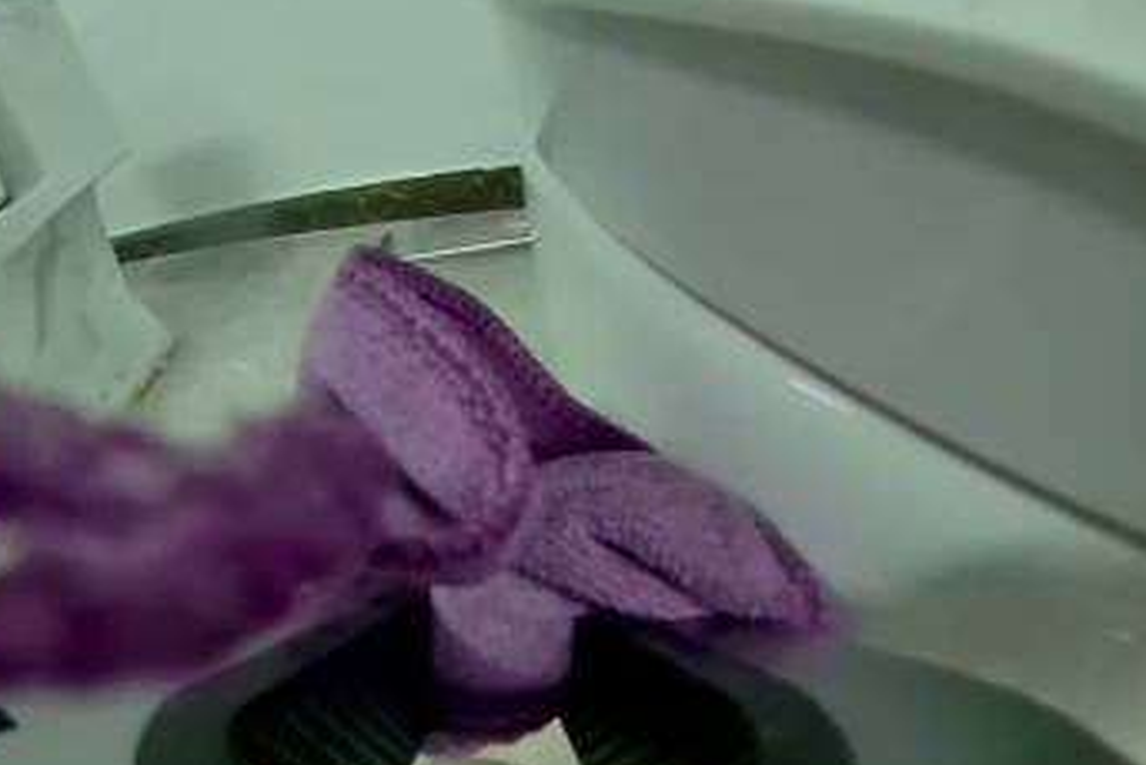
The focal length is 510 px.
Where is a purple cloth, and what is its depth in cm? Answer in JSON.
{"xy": [542, 519], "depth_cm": 9.2}
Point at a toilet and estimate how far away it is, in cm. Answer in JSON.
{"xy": [38, 275], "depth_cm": 71.8}
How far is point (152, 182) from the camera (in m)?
1.163
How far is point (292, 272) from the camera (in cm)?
105.8
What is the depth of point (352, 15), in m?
0.823
